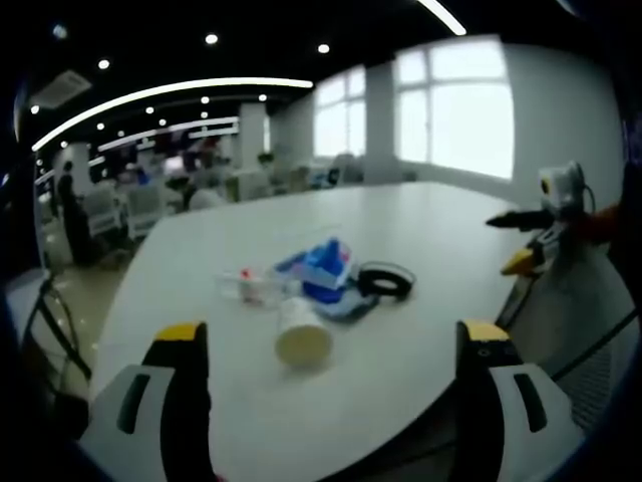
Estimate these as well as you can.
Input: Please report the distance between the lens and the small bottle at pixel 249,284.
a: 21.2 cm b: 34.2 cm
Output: b
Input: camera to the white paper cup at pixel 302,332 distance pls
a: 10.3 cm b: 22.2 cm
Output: b
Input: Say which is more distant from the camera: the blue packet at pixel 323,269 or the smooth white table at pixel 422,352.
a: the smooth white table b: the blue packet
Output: b
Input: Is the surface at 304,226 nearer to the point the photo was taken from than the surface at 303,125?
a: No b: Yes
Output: b
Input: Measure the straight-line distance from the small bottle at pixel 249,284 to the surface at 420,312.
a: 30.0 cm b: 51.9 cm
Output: a
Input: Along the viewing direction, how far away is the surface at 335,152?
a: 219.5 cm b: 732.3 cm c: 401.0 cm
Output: c
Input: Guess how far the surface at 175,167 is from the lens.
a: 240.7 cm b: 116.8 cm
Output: a
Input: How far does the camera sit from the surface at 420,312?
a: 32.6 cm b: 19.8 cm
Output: a
